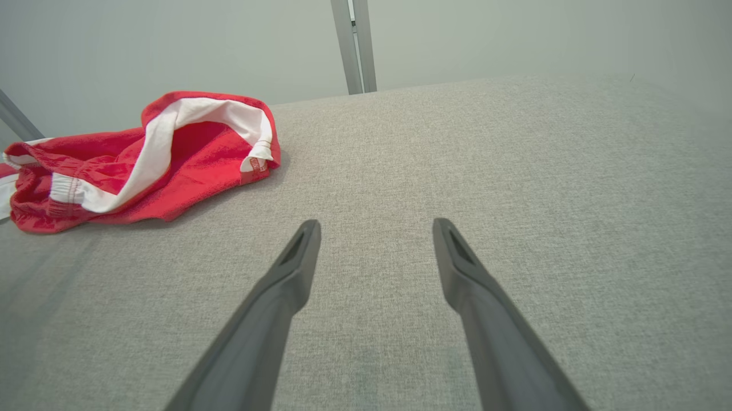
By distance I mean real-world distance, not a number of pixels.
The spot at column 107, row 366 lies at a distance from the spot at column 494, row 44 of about 0.831 meters.
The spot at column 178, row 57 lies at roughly 0.683 meters from the camera.
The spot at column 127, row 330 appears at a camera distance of 0.193 meters.
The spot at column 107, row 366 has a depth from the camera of 0.180 meters.
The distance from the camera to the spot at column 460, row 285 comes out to 0.081 meters.
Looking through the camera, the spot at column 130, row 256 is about 0.237 meters away.
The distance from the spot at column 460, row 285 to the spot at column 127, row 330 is 0.236 meters.
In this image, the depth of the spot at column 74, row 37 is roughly 0.646 meters.
